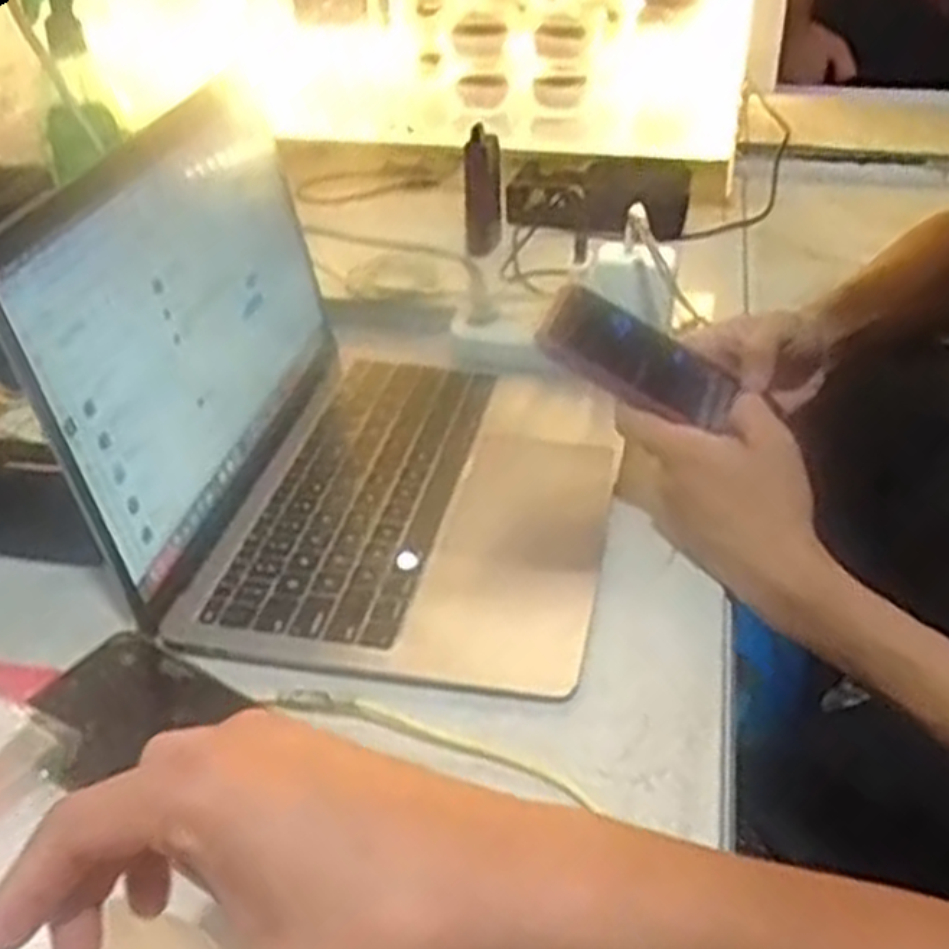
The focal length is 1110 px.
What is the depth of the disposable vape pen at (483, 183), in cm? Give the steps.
Edge pixels: (480, 123), (483, 257)
True size across the line of sight ~ 10.7 cm
Size in pixels = sqrt((483 - 480)**2 + (257 - 123)**2) = 134 px
Depth = focal length * true size / size in pixels = 1110 * 10.7 / 134 = 88.6 cm
